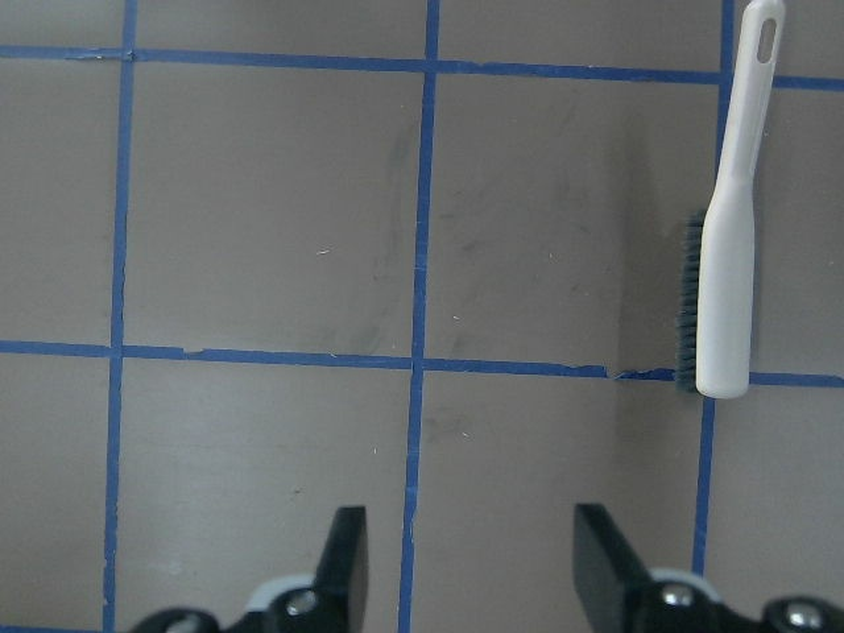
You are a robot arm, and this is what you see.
<question>Can you see if the brush is left of the fingertips? Yes or no?</question>
<answer>No.</answer>
<question>I need to center on the handle at column 762, row 19. Shift left or right? Answer in a sentence.</question>
<answer>The side of the gripper that the handle at column 762, row 19 is on is the right.</answer>
<question>Looking down the gripper's axis, how far ahead of the tips is the brush? Answer in a sentence.</question>
<answer>To be level with the brush, the gripper must still advance 282 millimeters.</answer>
<question>What's the approach distance from the fingertips to the handle at column 762, row 19? Answer in a sentence.</question>
<answer>The fingertips would draw level with the handle at column 762, row 19 after a forward move of 267 millimeters.</answer>
